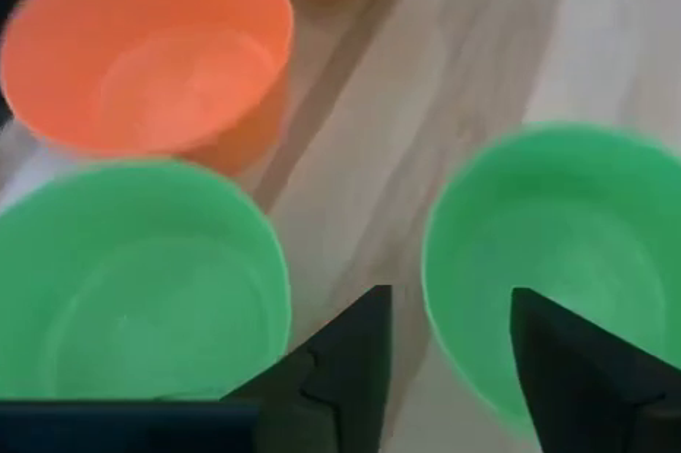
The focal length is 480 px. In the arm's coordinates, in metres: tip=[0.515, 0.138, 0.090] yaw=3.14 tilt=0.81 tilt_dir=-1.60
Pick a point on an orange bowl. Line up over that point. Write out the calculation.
Orange bowl: at (146, 46)
Going straight down, the gripper lands at: (427, 371)
Offset right in the picture ≈ -0.142 m
Offset up in the picture ≈ 0.156 m
Picture right, in the arm's axes = (cos(yaw), sin(yaw)) = (cos(3.14), sin(3.14)) = (-1.000, 0.002)
Picture up, in the arm's axes = (-sin(yaw), cos(yaw)) = (-0.002, -1.000)
Move = offset right * picture right + offset up * picture up = -0.142 * (-1.000, 0.002) + 0.156 * (-0.002, -1.000) = (0.142, -0.156) m
Target = tip + move = (0.515, 0.138) + (0.142, -0.156) = (0.657, -0.018) m
Length of the move = sqrt(0.142^2 + (-0.156)^2) = 0.211 m
Lined up to begin with (within 0.02 m)? 0.211 >= 0.02, so no
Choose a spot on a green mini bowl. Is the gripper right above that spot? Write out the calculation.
Green mini bowl: at (577, 215)
Going straight down, the gripper lands at: (427, 371)
Offset right in the picture ≈ 0.070 m
Offset up in the picture ≈ 0.069 m
Picture right, in the arm's axes = (cos(yaw), sin(yaw)) = (cos(3.14), sin(3.14)) = (-1.000, 0.002)
Picture up, in the arm's axes = (-sin(yaw), cos(yaw)) = (-0.002, -1.000)
Move = offset right * picture right + offset up * picture up = 0.070 * (-1.000, 0.002) + 0.069 * (-0.002, -1.000) = (-0.070, -0.069) m
Target = tip + move = (0.515, 0.138) + (-0.070, -0.069) = (0.445, 0.069) m
Length of the move = sqrt((-0.070)^2 + (-0.069)^2) = 0.098 m
Lined up (within 0.02 m)? 0.098 >= 0.02, so no
